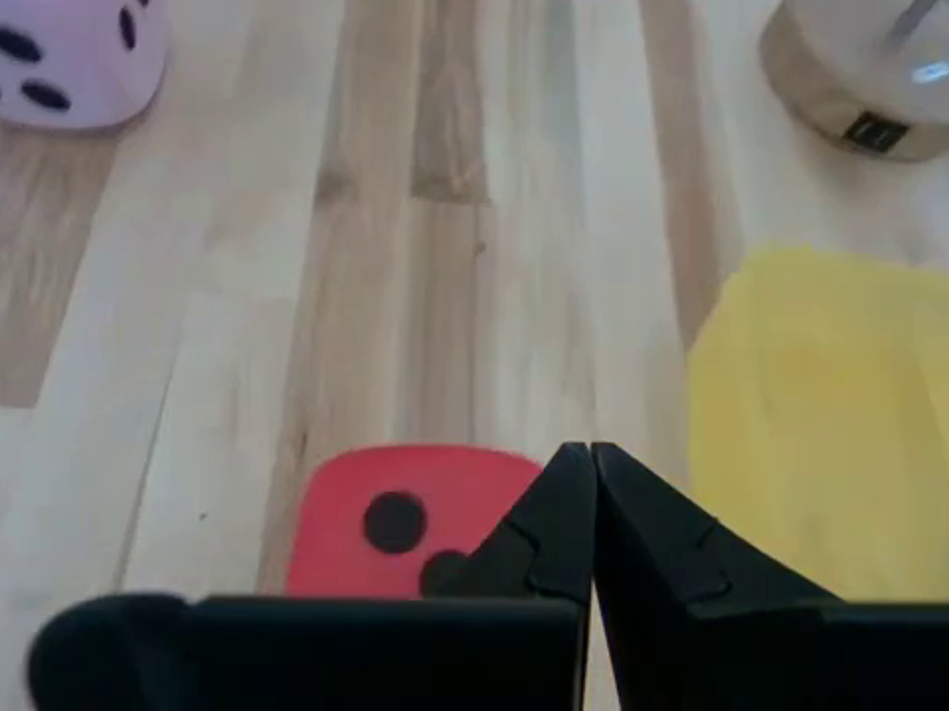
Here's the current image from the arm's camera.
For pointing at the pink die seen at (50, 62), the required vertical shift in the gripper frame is up.
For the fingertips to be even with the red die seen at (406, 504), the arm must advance 0.053 m.
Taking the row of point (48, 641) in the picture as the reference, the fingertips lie above it.
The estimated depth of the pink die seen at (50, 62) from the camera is 0.250 m.
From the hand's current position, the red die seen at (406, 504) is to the left.
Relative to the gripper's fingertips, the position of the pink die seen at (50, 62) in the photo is higher.
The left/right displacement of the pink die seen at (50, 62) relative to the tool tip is 0.199 m left.
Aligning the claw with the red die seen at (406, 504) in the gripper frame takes 0.044 m left and 0.043 m down.
